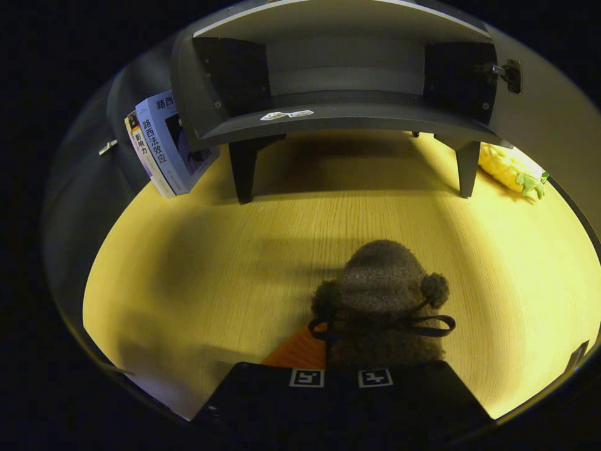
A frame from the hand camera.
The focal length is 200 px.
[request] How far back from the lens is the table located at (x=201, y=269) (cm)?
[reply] Somewhere near 19.8 cm.
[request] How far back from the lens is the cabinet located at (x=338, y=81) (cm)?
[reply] Somewhere near 31.4 cm.
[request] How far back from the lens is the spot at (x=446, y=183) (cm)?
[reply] Somewhere near 23.0 cm.
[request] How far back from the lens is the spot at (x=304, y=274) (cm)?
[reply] Somewhere near 17.4 cm.
